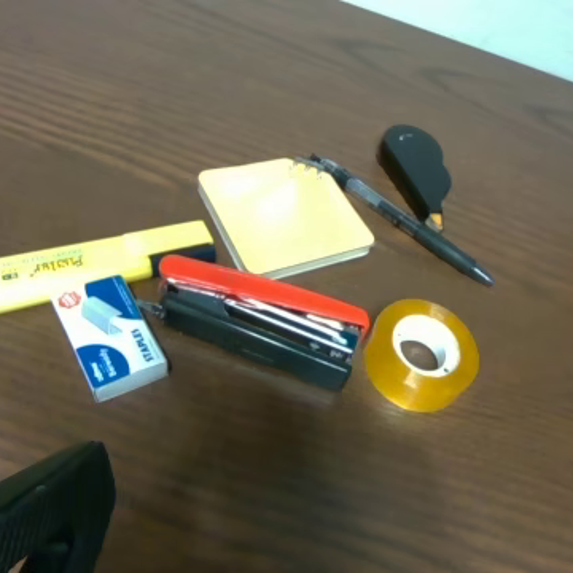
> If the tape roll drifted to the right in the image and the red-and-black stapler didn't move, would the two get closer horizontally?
no
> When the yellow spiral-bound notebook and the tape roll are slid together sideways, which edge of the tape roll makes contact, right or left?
left
